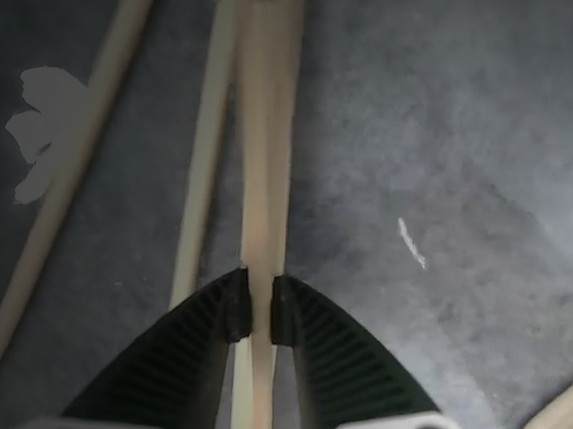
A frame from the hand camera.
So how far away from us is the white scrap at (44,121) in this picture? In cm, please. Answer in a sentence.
The depth is 12.0 centimetres.
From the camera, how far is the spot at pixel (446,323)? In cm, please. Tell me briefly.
Maybe 14.2 centimetres.
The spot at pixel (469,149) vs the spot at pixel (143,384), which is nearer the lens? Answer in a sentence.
The spot at pixel (143,384) is the nearer one.
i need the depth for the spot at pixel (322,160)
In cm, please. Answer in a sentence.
It's 12.4 centimetres away.
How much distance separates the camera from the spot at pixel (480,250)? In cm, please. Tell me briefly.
Close to 13.4 centimetres.
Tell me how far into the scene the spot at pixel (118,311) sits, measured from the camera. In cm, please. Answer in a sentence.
It's 13.8 centimetres away.
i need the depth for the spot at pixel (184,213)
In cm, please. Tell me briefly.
About 12.8 centimetres.
